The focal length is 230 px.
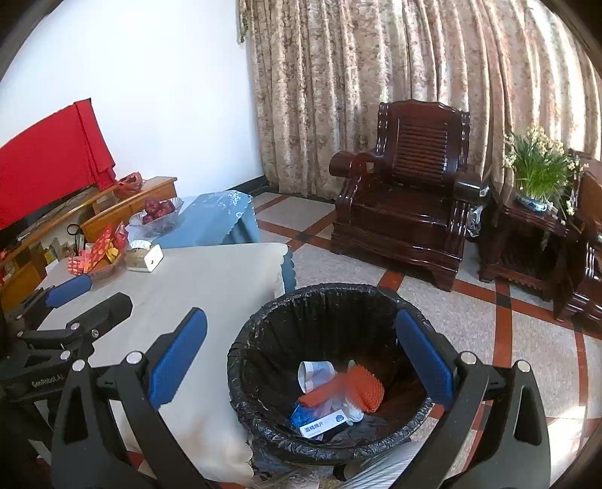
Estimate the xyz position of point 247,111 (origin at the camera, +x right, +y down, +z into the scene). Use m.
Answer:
(-0.629, -1.564, 2.291)

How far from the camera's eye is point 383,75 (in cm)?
136.4

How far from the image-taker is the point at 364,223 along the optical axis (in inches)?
49.32

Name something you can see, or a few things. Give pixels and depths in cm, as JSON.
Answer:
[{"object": "blue wrapper", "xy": [301, 412], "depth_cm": 40.9}]

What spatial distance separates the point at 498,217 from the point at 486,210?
19.41 inches

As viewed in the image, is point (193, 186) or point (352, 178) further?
point (193, 186)

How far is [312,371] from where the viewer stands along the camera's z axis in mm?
452

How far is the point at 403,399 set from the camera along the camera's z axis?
12.17 inches

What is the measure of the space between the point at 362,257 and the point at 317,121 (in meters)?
1.365

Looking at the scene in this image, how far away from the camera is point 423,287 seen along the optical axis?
110.8 centimetres

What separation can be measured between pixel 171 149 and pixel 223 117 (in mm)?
682

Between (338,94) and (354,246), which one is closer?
(354,246)

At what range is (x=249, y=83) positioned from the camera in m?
2.157

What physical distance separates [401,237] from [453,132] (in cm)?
87.5

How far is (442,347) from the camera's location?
0.077 metres

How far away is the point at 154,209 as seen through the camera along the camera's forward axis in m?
0.785

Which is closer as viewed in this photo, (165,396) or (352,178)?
(165,396)

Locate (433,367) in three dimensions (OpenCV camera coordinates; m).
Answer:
(0.054, 0.049, 0.073)
